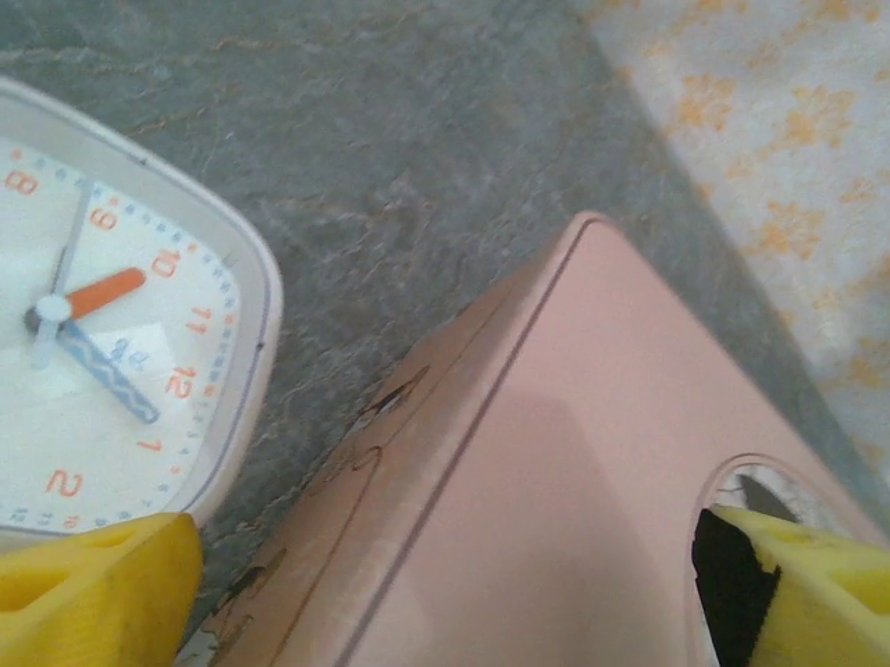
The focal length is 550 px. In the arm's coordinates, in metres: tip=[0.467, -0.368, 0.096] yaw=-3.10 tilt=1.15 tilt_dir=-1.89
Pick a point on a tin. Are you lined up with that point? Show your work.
Tin: at (556, 487)
Going straight down, the gripper lands at: (445, 537)
Offset right in the image ≈ 0.019 m
Offset up in the image ≈ 0.010 m
Image right, in the arm's axes = (cos(yaw), sin(yaw)) = (cos(-3.10), sin(-3.10)) = (-0.999, -0.042)
Image up, in the arm's axes = (-sin(yaw), cos(yaw)) = (0.042, -0.999)
Move = offset right × image right + offset up × image up = 0.019 × (-0.999, -0.042) + 0.010 × (0.042, -0.999) = (-0.019, -0.011) m
Goal = tip + move = (0.467, -0.368) + (-0.019, -0.011) = (0.448, -0.379) m
Length of the move = √((-0.019)² + (-0.011)²) = 0.022 m
Lined up (within 0.02 m)? 0.022 ≥ 0.02, so no
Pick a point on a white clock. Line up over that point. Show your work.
White clock: at (98, 361)
Going straight down, the gripper lands at: (445, 537)
Offset right in the image ≈ -0.058 m
Offset up in the image ≈ 0.034 m
Image right, in the arm's axes = (cos(yaw), sin(yaw)) = (cos(-3.10), sin(-3.10)) = (-0.999, -0.042)
Image up, in the arm's axes = (-sin(yaw), cos(yaw)) = (0.042, -0.999)
Move = offset right × image right + offset up × image up = -0.058 × (-0.999, -0.042) + 0.034 × (0.042, -0.999) = (0.059, -0.032) m
Goal = tip + move = (0.467, -0.368) + (0.059, -0.032) = (0.526, -0.400) m
Length of the move = √(0.059² + (-0.032)²) = 0.067 m
Already lined up (within 0.02 m)? 0.067 ≥ 0.02, so no
